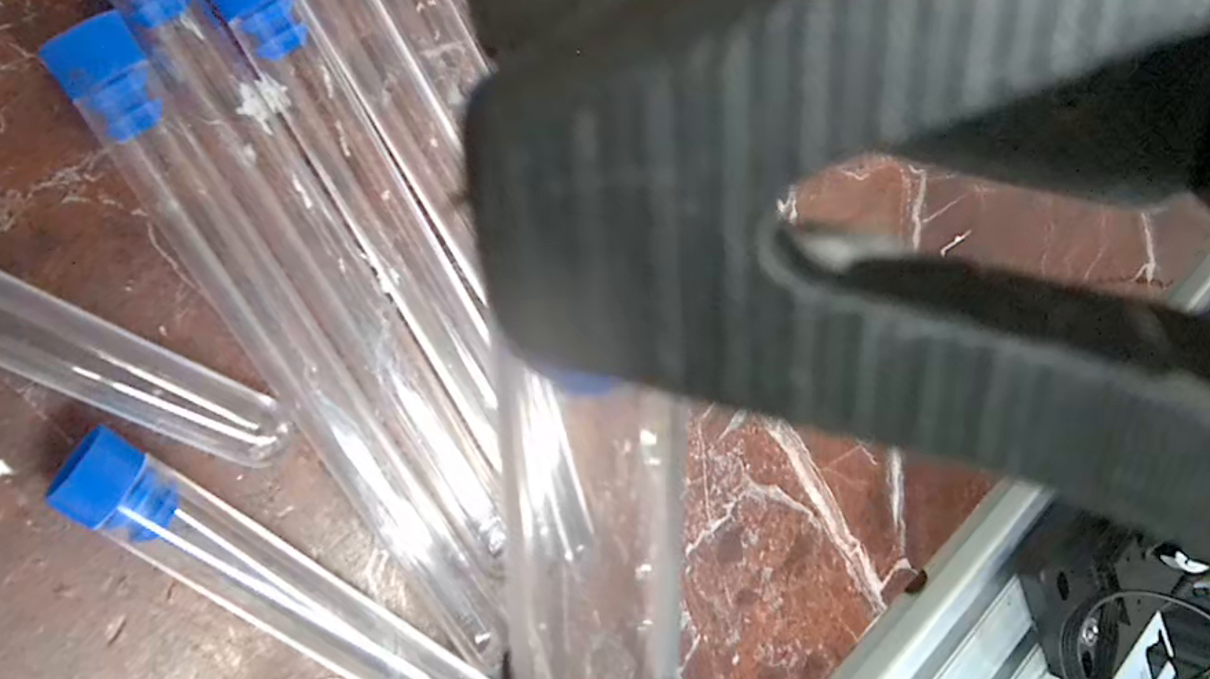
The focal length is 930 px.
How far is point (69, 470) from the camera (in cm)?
17.1
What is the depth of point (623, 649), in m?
0.09
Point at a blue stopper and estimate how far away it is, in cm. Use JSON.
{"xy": [91, 59], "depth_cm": 17.0}
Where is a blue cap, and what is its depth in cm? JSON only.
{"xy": [109, 478], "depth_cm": 17.2}
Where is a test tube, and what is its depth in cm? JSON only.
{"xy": [73, 357], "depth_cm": 17.9}
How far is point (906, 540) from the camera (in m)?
0.31
